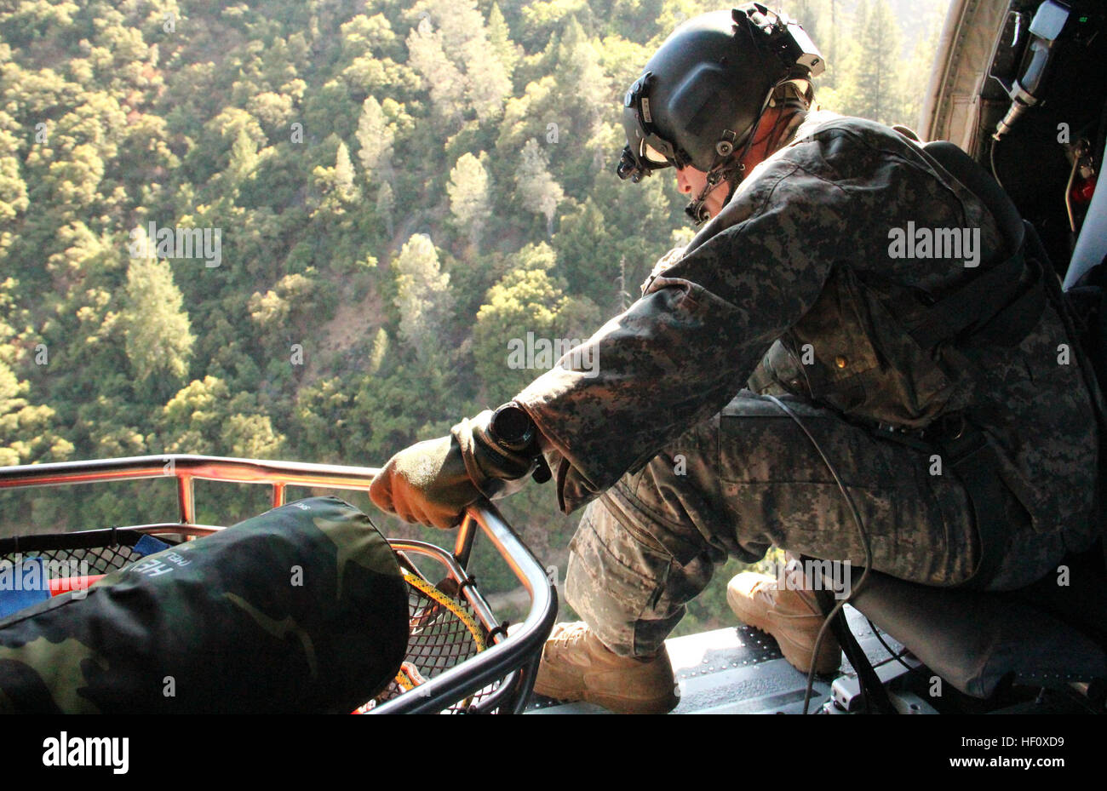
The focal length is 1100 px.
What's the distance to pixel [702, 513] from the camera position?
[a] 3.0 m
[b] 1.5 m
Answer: b
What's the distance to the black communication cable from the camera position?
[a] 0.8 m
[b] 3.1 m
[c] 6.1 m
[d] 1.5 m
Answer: d
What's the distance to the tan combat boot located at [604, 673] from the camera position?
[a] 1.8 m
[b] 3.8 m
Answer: a
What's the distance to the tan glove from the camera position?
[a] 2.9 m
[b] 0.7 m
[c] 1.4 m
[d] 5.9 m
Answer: c
